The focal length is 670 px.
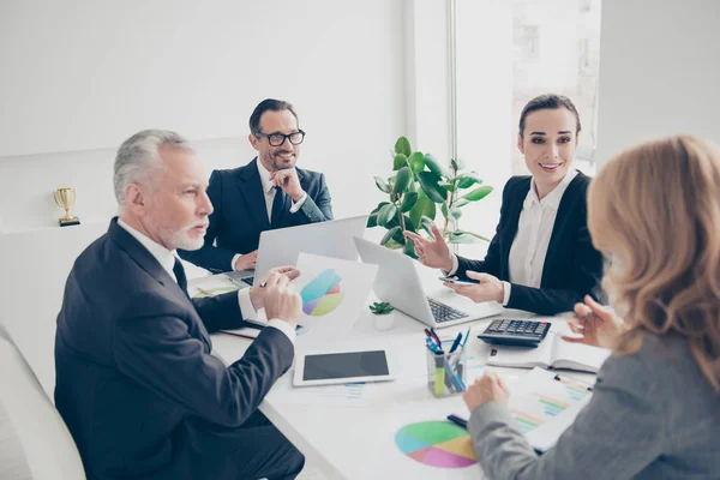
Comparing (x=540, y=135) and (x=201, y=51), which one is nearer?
(x=540, y=135)

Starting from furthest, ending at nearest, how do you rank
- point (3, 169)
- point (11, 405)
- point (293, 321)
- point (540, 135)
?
1. point (3, 169)
2. point (540, 135)
3. point (293, 321)
4. point (11, 405)

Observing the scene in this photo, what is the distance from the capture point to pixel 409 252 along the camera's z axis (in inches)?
159

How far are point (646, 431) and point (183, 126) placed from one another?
346 centimetres

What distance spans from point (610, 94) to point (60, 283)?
291 cm

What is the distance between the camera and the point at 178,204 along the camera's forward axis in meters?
1.75

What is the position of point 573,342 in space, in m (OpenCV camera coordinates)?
(0.51, 0.25, 1.60)

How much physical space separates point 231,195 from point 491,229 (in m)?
2.63

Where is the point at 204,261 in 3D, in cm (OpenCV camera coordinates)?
(-65, 9, 280)

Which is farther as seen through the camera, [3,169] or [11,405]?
[3,169]

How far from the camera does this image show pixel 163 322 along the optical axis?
5.02ft

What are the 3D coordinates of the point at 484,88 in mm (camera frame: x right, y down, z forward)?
(911, -1114, 4883)

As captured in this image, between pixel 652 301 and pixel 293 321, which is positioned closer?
pixel 652 301

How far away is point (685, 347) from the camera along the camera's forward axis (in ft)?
3.26

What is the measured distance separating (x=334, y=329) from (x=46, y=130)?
2.48m

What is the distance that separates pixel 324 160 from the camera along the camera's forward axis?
4.55 metres

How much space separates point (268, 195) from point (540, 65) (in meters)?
2.30

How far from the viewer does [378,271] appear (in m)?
2.18

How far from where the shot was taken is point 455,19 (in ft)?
15.6

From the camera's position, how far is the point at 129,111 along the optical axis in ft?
12.5

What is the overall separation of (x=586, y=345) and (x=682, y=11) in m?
1.86

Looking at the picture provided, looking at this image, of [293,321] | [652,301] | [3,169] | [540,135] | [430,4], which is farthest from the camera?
[430,4]

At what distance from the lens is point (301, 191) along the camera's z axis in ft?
9.75
